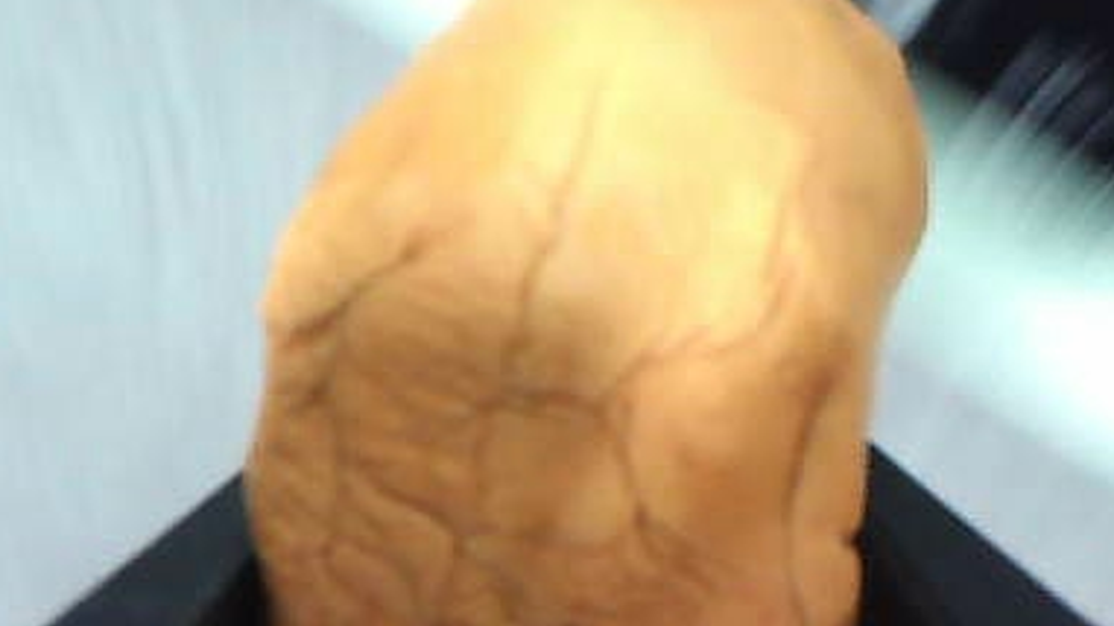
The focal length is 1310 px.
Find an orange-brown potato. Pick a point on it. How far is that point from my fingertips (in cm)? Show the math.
Where the fingertips would meet: at (557, 473), depth: about 12.3 cm
Orange-brown potato: at (586, 279), depth: about 9.0 cm
Ahead = object depth - fingertip depth = 9.0 - 12.3 = -3.3 cm
Right of the fingertips: about 0.2 cm
Down from the fingertips: about -2.1 cm
Distance = sqrt(ahead^2 + right^2 + down^2) = sqrt((-3.3)^2 + 0.2^2 + (-2.1)^2) = 3.9 cm
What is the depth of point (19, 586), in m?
0.291
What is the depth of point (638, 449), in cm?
8.9
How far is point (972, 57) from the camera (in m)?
0.180
